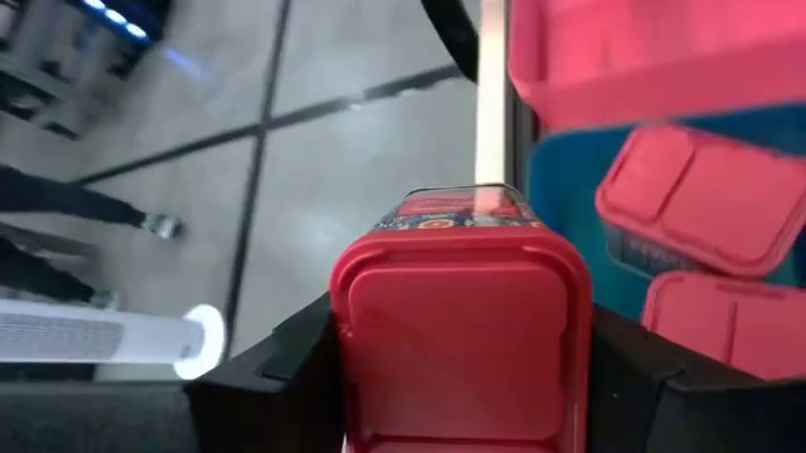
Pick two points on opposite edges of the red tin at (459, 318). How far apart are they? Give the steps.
Actual size ≈ 4.7 cm
Edges: (335, 318), (591, 318)
Size in the image = 591 - 335 = 256 px
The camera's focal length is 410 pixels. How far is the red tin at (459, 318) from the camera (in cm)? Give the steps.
Depth = focal length × actual size / size in the image = 410 × 4.7 / 256 = 7.5 cm
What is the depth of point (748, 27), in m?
0.242
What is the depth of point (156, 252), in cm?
193.3
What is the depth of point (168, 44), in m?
2.674
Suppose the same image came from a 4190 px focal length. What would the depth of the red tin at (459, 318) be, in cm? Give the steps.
Depth = focal length × actual size / size in the image = 4190 × 4.7 / 256 = 76.9 cm
